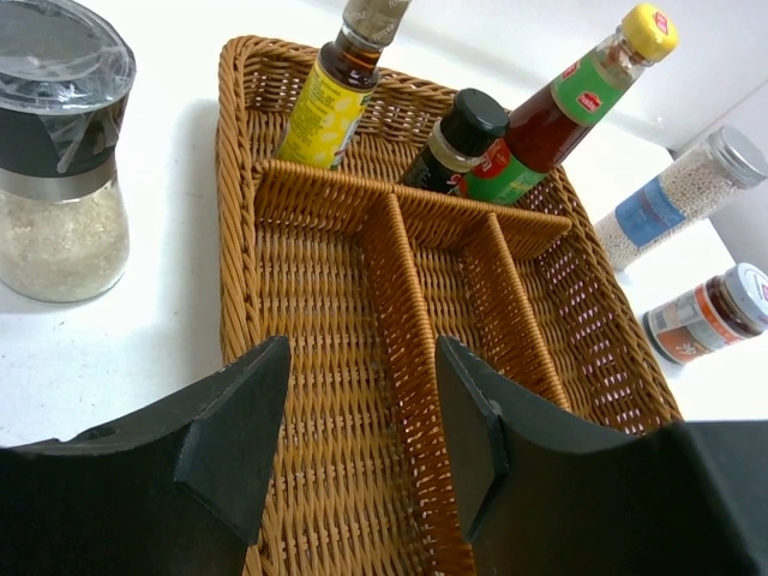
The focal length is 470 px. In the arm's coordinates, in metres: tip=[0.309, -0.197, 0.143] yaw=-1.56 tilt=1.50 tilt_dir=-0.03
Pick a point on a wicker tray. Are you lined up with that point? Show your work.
Wicker tray: pixel (241, 216)
Spot straight below the gripper: (259, 452)
Error right in the picture ≈ -0.038 m
Error up in the picture ≈ 0.102 m
Picture right, in the arm's axes = (cos(yaw), sin(yaw)) = (cos(-1.56), sin(-1.56)) = (0.011, -1.000)
Picture up, in the arm's axes = (-sin(yaw), cos(yaw)) = (1.000, 0.011)
Move = error right × picture right + error up × picture up = -0.038 × (0.011, -1.000) + 0.102 × (1.000, 0.011) = (0.102, 0.039) m
New position = tip + move = (0.309, -0.197) + (0.102, 0.039) = (0.411, -0.158) m
Distance to move = √(0.102² + 0.039²) = 0.109 m
Lined up (within 0.02 m)? 0.109 ≥ 0.02, so no
